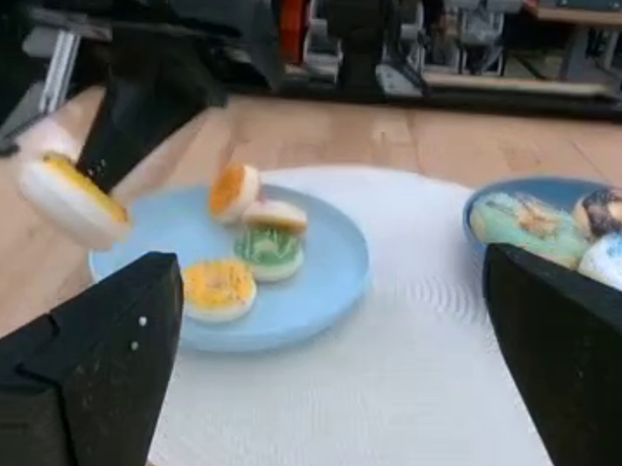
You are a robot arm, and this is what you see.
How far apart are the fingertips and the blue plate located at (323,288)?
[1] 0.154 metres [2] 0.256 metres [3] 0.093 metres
2

